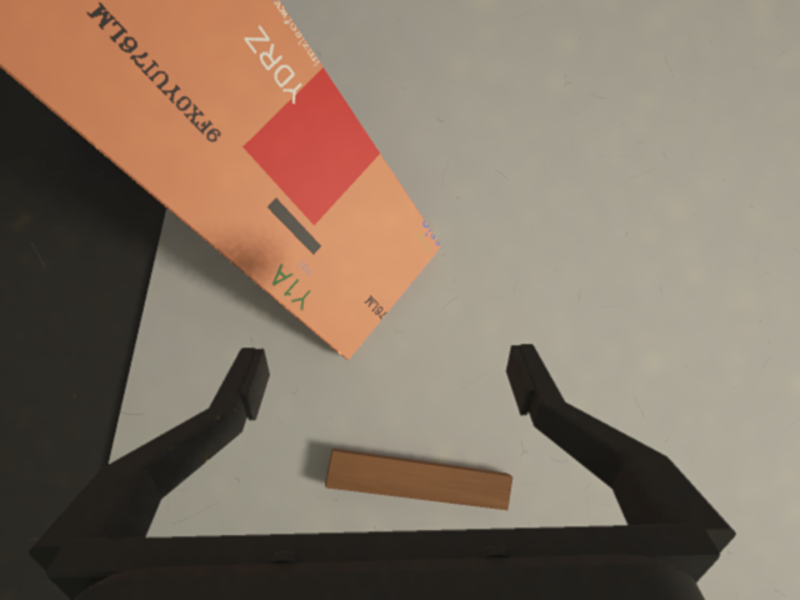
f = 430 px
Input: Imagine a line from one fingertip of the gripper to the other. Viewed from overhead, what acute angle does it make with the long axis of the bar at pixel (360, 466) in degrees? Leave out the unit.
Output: 12
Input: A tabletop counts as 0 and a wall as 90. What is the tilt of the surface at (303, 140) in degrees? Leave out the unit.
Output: 34
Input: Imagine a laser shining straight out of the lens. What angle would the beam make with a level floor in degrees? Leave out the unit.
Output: 76
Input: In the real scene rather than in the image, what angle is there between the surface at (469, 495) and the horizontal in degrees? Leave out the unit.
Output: 0
